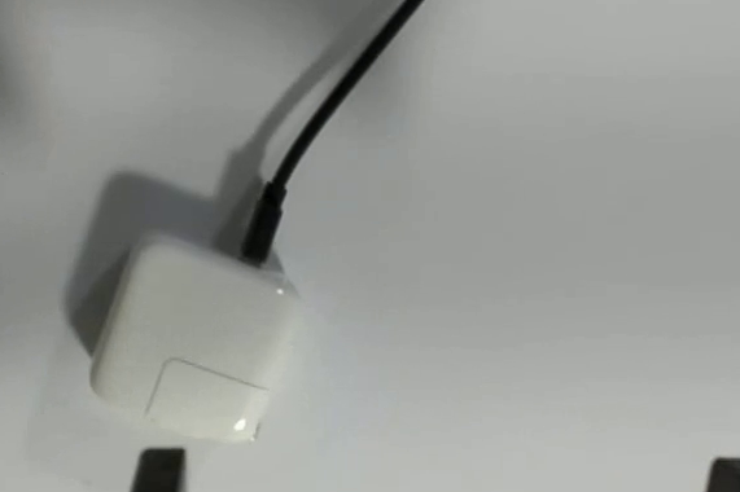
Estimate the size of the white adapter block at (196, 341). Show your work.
Real size ~ 4.5 cm
Edge pixels: (110, 311), (282, 372)
Size in pixels = sqrt((282 - 110)**2 + (372 - 311)**2) = 182 px
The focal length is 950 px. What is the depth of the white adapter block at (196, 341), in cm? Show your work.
Distance = focal length * real size / size in pixels = 950 * 4.5 / 182 = 23.5 cm
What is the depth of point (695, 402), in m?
0.283
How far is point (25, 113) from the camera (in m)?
0.248
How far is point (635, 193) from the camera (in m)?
0.266
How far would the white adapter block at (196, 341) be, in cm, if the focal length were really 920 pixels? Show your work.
Distance = focal length * real size / size in pixels = 920 * 4.5 / 182 = 22.7 cm
